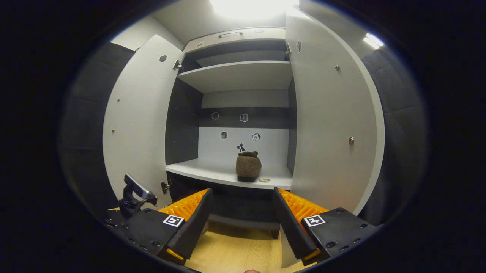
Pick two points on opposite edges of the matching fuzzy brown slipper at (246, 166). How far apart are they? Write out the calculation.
Actual size ≈ 8.3 cm
Edges: (235, 166), (261, 166)
Apparent size = 261 - 235 = 26 px
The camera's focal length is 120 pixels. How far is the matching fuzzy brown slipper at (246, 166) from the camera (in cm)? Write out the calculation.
Depth = focal length · actual size / apparent size = 120 · 8.3 / 26 = 38.3 cm
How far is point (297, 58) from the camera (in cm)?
24.8
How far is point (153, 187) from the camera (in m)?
0.346
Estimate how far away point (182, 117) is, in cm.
54.6
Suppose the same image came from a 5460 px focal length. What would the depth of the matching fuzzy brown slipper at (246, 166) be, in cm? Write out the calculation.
Depth = focal length · actual size / apparent size = 5460 · 8.3 / 26 = 1743.0 cm
